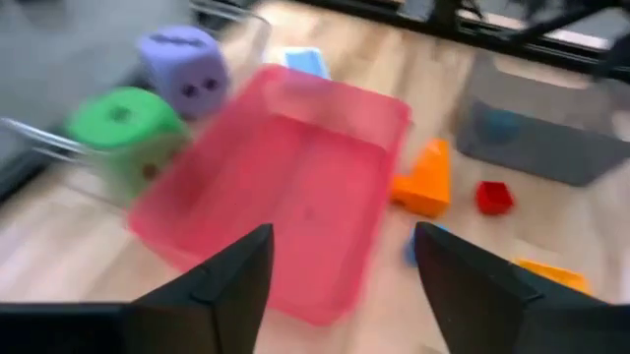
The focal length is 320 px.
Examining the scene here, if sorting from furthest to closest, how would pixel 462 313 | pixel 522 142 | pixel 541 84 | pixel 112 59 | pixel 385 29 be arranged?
pixel 385 29 → pixel 112 59 → pixel 541 84 → pixel 522 142 → pixel 462 313

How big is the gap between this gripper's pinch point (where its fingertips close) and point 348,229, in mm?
221

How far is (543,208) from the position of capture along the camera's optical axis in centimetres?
36.4

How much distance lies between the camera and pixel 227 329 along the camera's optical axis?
0.065 m

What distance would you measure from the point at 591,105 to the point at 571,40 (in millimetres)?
273

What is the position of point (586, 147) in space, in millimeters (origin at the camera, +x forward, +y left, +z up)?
(344, -293, 35)

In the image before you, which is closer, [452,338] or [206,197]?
[452,338]

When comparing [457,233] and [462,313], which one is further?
[457,233]

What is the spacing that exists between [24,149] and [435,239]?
431 millimetres

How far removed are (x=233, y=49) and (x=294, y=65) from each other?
12.1 centimetres

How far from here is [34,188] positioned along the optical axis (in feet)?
1.070

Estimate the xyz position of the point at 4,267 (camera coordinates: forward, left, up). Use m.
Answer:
(0.275, 0.273, -0.077)

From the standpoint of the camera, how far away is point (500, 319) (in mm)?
64

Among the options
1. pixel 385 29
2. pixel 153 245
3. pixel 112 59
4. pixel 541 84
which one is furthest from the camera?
pixel 385 29

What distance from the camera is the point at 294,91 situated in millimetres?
396

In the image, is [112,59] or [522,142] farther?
[112,59]

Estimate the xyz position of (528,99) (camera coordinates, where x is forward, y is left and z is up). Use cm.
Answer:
(46.4, -30.9, 11.8)

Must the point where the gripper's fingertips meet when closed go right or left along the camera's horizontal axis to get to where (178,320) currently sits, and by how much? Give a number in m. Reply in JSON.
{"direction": "left", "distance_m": 0.031}

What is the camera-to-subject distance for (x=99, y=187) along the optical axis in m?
0.335

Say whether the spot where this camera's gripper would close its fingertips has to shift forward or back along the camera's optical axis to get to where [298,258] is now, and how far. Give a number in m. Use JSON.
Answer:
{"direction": "forward", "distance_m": 0.194}

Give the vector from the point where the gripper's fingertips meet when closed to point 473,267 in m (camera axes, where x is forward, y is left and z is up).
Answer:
(-0.037, -0.026, -0.001)

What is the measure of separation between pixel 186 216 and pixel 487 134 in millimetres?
346

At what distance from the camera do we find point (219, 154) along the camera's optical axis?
0.340 meters

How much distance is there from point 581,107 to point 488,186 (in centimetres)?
23.1

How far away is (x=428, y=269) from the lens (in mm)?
95

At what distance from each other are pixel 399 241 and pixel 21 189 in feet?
1.281

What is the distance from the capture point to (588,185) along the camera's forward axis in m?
0.381
